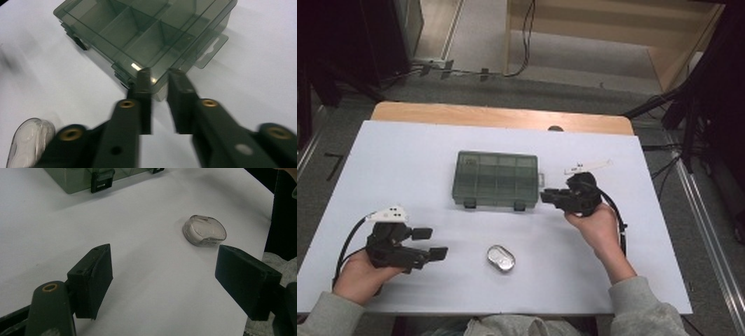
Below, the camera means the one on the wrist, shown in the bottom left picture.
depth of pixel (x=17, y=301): 10 cm.
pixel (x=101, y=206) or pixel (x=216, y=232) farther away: Pixel (x=216, y=232).
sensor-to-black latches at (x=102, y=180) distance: 17 cm.
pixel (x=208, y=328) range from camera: 15 cm.
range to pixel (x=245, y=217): 30 cm.
